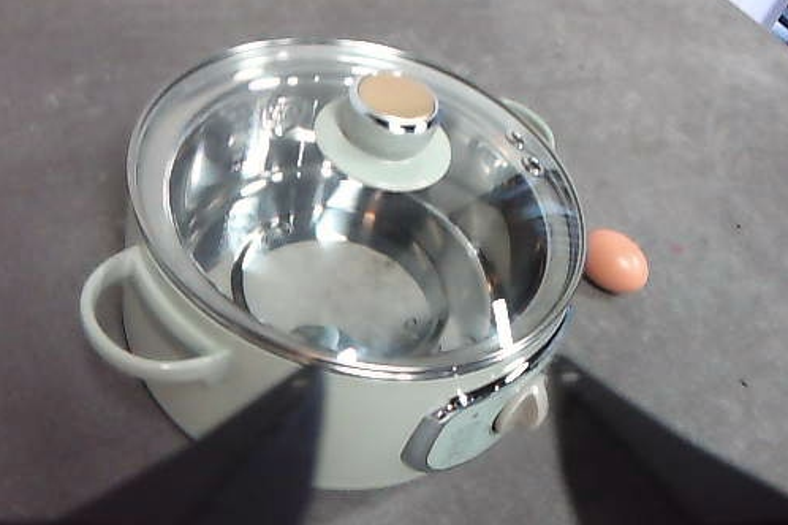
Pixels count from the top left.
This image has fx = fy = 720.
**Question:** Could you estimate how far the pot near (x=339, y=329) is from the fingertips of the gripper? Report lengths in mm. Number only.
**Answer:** 317

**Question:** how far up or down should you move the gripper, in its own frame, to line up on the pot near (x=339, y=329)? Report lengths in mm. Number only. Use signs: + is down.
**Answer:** 137

